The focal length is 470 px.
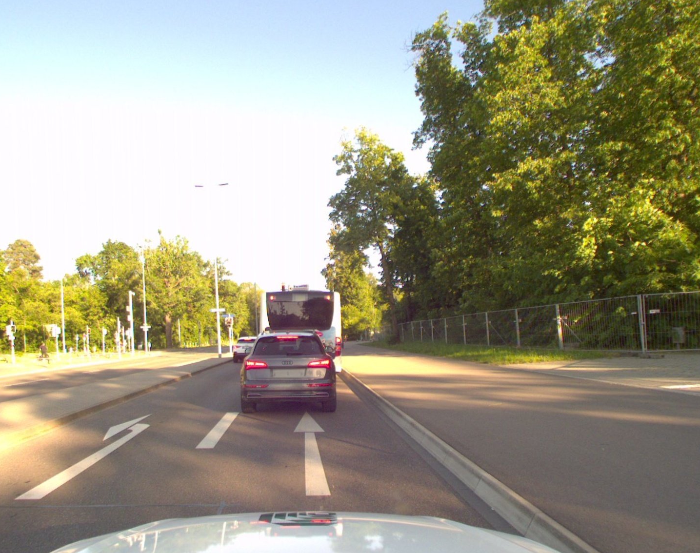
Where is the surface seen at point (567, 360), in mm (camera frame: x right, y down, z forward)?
(7203, 2849, 16752)

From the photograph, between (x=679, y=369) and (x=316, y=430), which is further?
(x=679, y=369)

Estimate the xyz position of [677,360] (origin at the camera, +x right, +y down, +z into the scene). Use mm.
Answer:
(9087, 2423, 14400)

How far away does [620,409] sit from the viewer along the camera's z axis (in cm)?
743

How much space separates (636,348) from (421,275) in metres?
24.1

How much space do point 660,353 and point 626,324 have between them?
306 cm

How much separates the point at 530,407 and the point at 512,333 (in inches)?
732

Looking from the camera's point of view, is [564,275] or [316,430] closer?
[316,430]

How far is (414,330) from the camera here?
4584 centimetres

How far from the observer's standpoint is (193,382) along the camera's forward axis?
15149mm

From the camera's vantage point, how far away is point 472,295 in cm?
3006

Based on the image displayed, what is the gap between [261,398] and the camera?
27.6 feet

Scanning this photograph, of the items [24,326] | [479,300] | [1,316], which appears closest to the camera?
[479,300]

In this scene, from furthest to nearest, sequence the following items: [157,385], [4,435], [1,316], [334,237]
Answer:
[1,316] > [334,237] > [157,385] > [4,435]

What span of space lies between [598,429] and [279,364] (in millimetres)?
5016

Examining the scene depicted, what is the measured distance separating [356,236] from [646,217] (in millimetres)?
23740

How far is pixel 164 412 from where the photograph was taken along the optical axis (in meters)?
8.87

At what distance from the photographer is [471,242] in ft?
105

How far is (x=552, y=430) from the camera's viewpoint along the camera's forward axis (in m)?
6.19

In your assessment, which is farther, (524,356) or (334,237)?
(334,237)

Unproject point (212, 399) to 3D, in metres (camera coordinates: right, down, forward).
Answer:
(-3.32, 2.91, 10.82)

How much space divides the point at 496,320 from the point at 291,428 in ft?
77.0

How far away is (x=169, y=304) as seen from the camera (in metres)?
68.0
